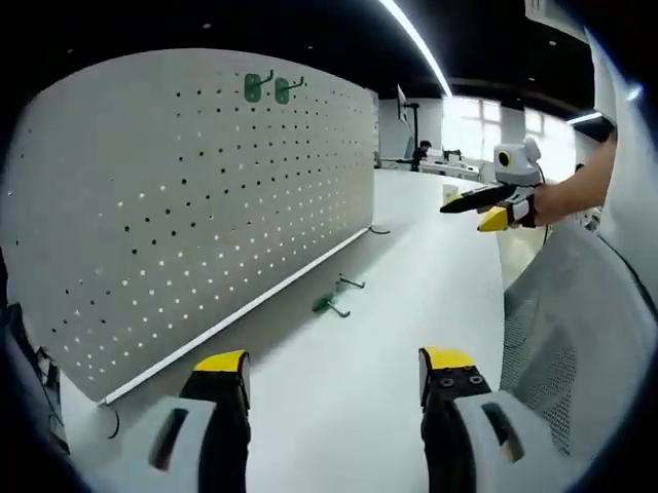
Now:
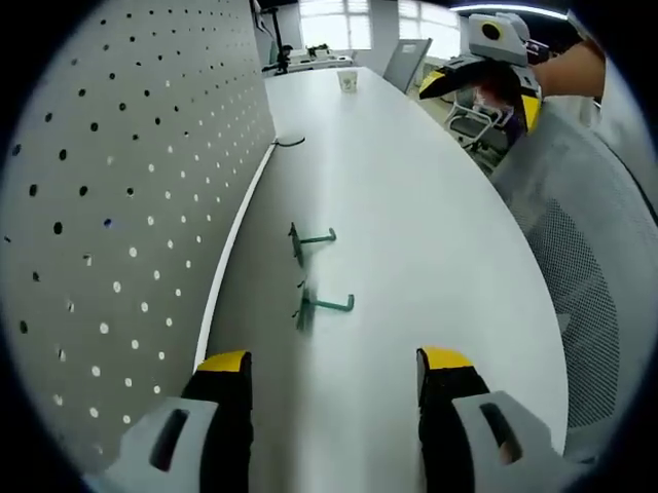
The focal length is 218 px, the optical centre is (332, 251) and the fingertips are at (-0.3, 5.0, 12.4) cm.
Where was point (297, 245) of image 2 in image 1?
[337, 281]
